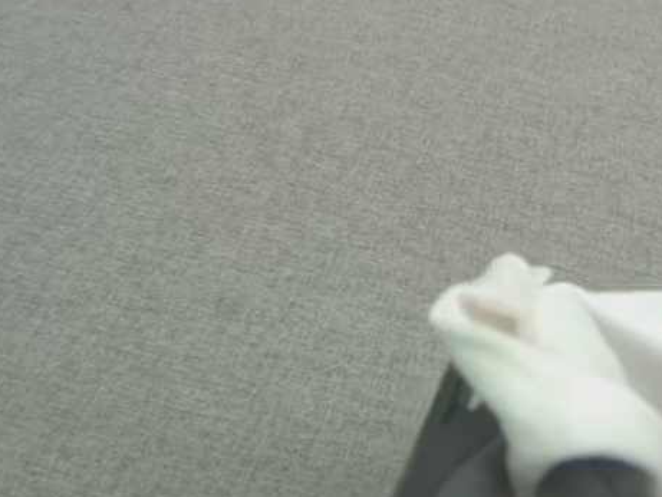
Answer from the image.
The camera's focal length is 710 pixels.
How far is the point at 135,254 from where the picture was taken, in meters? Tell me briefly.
The point at 135,254 is at a depth of 0.22 meters.
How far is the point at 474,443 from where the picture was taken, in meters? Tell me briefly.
The point at 474,443 is at a depth of 0.07 meters.
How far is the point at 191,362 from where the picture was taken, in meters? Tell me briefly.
The point at 191,362 is at a depth of 0.19 meters.
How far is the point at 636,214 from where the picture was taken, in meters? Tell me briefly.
The point at 636,214 is at a depth of 0.22 meters.
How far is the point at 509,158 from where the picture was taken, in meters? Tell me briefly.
The point at 509,158 is at a depth of 0.24 meters.
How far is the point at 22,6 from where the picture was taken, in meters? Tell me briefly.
The point at 22,6 is at a depth of 0.31 meters.
